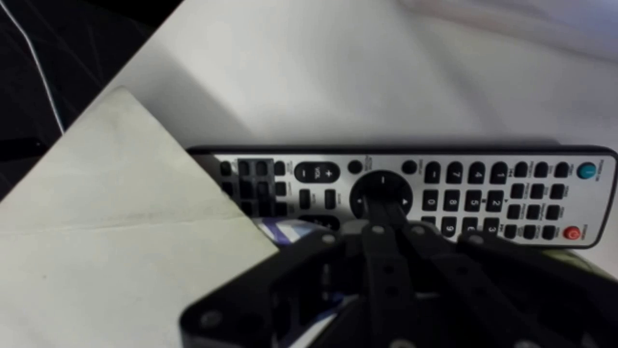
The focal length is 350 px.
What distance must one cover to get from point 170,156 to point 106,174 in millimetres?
31

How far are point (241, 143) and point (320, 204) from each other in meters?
0.055

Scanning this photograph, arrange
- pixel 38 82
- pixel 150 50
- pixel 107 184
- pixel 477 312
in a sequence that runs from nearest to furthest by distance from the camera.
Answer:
pixel 477 312 → pixel 107 184 → pixel 150 50 → pixel 38 82

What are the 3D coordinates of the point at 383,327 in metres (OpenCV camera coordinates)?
(0.015, 0.032, 0.074)

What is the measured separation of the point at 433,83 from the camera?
178mm

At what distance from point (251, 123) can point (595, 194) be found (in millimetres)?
173

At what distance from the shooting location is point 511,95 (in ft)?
0.582

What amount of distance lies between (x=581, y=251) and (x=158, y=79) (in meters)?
0.244

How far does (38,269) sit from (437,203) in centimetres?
19.5

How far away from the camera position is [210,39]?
18.1 centimetres

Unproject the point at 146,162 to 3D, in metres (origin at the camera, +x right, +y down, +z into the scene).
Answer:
(-0.076, -0.006, 0.162)

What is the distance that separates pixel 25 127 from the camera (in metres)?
0.962

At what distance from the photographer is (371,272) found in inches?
3.76

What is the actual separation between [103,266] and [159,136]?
0.067 meters

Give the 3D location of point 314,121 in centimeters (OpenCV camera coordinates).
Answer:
(0.1, -2.9, 18.6)

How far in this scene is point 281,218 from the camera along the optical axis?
17.3 cm

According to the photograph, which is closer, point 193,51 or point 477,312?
point 477,312

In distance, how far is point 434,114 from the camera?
0.181 m

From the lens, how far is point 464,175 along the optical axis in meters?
0.173

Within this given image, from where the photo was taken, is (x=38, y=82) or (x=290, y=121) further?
(x=38, y=82)

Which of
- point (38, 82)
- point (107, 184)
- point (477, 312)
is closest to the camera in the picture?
point (477, 312)

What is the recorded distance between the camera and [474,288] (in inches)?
3.54

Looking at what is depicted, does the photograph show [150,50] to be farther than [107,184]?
Yes
